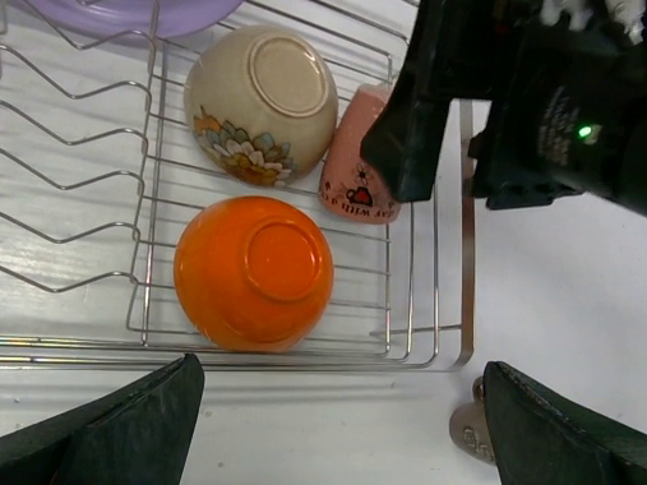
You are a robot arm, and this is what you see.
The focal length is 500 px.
is the orange bowl thinner than 20 centimetres across
Answer:
Yes
Find the depth of the plate.
Answer:
Approx. 33.9 centimetres
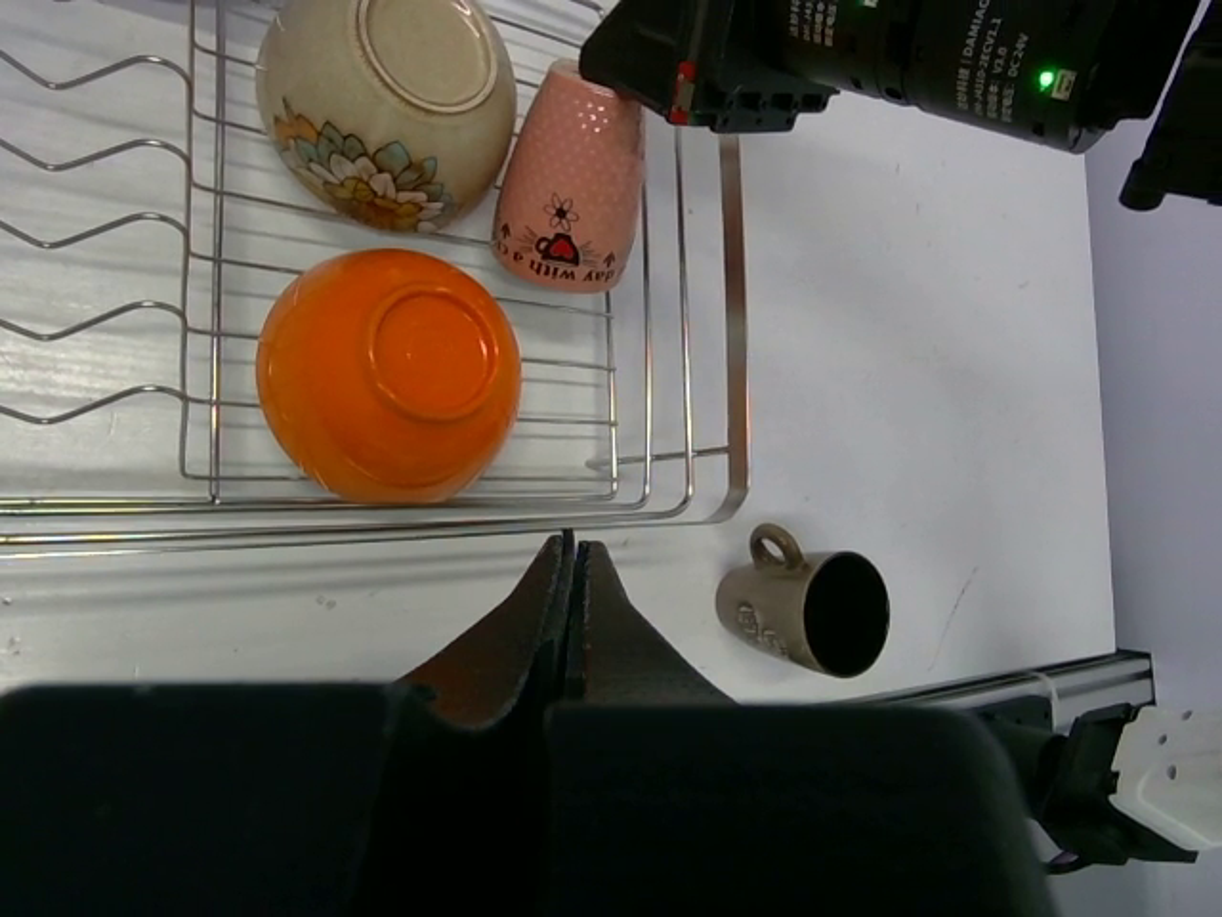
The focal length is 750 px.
is the small pink cup thinner than 3 centimetres across
Answer:
No
Find the depth of the orange bowl.
Answer:
Approx. 28.7 centimetres
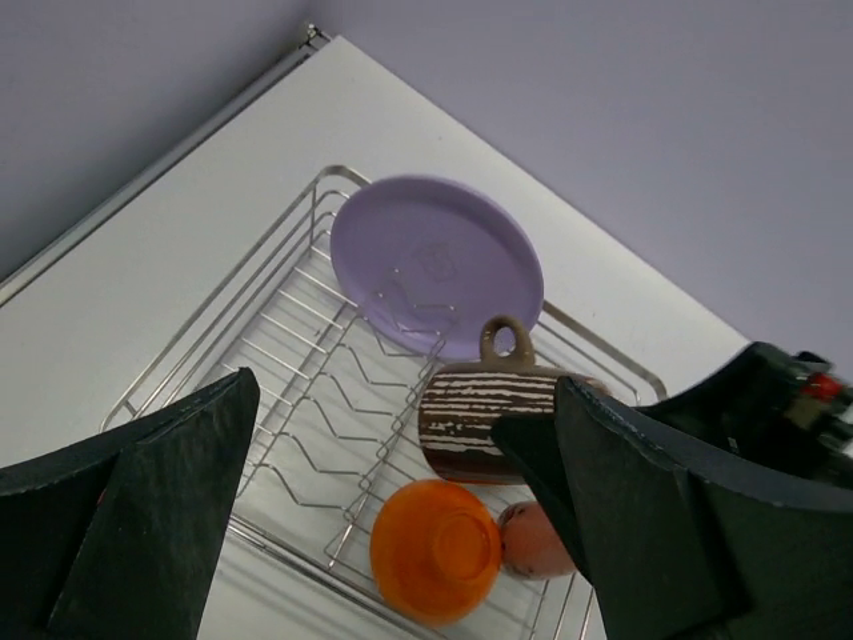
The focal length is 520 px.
is the plate thinner than 30 centimetres across
Answer:
Yes
Find the depth of the plate.
Answer:
Approx. 47.7 centimetres
